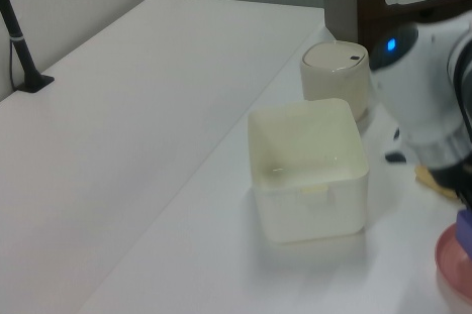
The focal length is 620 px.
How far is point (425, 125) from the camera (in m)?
0.74
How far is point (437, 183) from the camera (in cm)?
83.8
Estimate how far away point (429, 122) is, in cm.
74.0
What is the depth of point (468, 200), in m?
0.85
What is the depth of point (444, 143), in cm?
75.9
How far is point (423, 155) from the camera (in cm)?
78.2
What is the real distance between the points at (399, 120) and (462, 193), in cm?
17.2
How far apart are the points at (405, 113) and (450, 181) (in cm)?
13.7
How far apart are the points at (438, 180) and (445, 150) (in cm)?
7.1
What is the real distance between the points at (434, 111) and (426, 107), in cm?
1.3
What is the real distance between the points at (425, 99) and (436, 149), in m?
0.08
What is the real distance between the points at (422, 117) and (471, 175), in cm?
13.0
